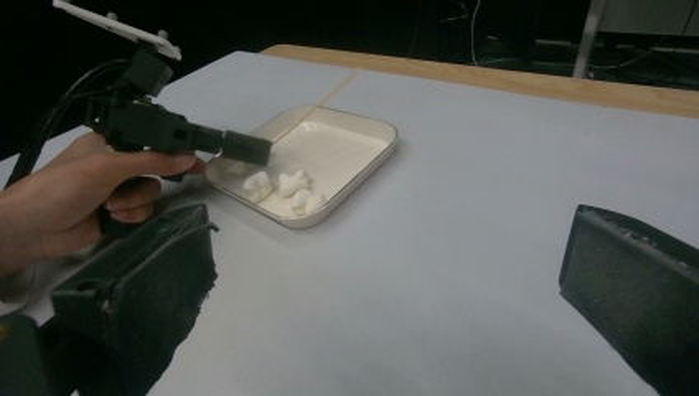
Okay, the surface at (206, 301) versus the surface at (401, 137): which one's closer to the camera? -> surface at (206, 301)
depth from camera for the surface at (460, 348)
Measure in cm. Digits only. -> 19
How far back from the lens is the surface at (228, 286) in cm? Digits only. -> 25
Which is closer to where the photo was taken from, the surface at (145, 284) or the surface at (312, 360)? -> surface at (145, 284)
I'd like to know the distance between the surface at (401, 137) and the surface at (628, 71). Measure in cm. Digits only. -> 175
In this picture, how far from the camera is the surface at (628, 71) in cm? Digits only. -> 156
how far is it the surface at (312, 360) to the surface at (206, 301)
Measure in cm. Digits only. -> 9
